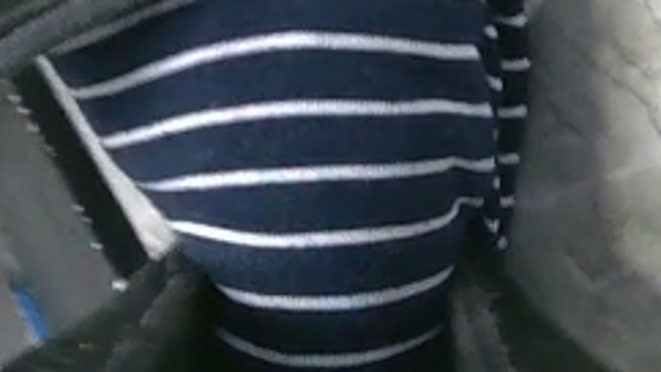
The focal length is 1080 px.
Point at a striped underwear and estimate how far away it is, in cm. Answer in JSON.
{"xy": [318, 108], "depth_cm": 11.4}
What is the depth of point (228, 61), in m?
0.115
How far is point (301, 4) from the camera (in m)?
0.113
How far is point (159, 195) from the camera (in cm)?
12.3
